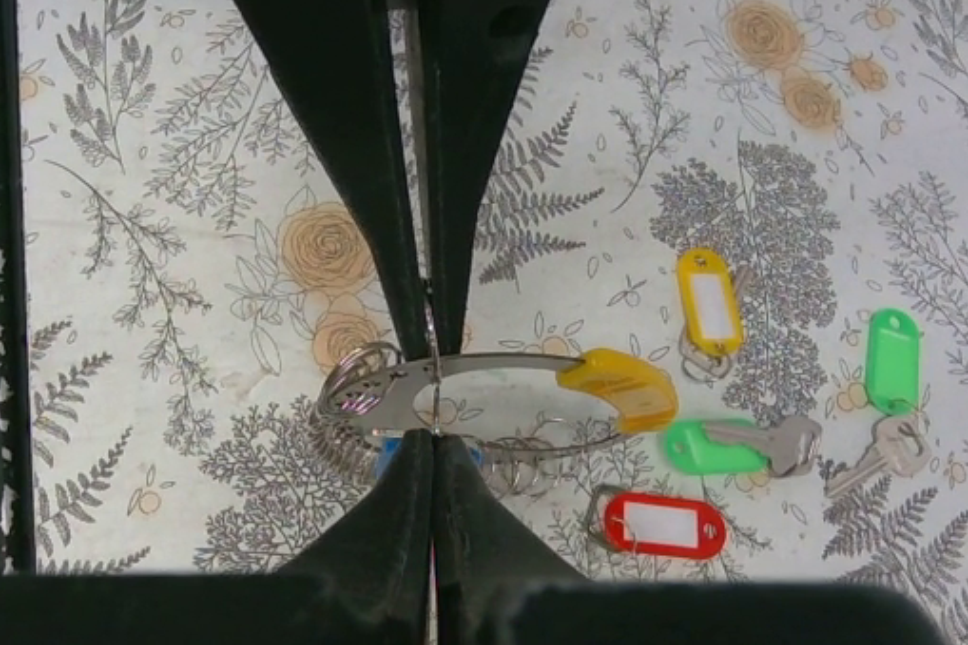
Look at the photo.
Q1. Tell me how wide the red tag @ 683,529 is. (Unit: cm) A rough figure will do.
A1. 2 cm

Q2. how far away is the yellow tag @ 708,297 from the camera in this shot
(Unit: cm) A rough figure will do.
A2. 31 cm

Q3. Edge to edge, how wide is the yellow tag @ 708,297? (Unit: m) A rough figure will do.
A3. 0.02 m

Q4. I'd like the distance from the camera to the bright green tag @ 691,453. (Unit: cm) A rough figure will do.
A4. 28 cm

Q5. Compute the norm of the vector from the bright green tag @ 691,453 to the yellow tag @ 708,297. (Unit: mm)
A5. 68 mm

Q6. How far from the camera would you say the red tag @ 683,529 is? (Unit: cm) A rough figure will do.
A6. 28 cm

